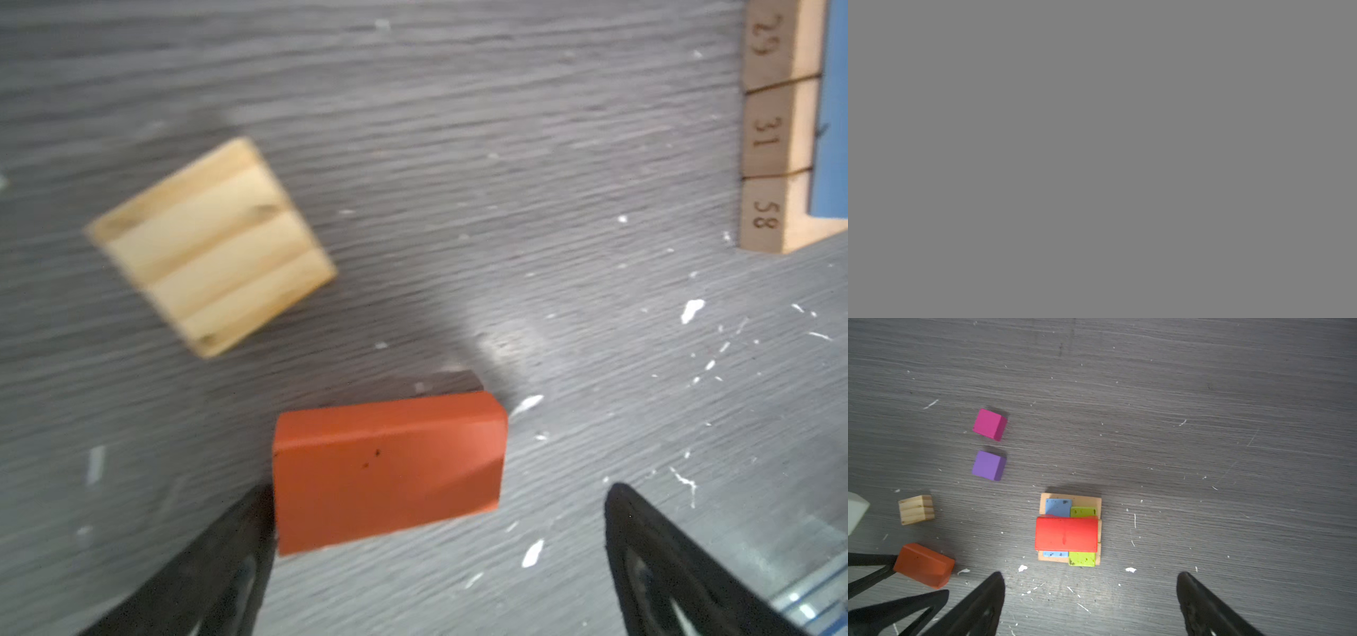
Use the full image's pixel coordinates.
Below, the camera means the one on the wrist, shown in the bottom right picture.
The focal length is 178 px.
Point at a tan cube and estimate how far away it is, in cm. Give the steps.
Pixel: (916, 509)
Edges: (913, 497), (919, 521)
Size in pixels = sqrt((919 - 913)**2 + (521 - 497)**2) = 25 px
Actual size ~ 3.0 cm
Distance = focal length * actual size / size in pixels = 178 * 3.0 / 25 = 21.4 cm
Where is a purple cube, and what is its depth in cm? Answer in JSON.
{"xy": [989, 465], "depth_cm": 22.1}
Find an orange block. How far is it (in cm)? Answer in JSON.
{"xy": [923, 564], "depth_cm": 21.3}
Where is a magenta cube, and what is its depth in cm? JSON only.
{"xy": [989, 425], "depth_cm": 22.5}
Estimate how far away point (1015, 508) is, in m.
0.23
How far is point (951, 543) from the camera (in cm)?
23.0
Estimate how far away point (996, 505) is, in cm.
23.3
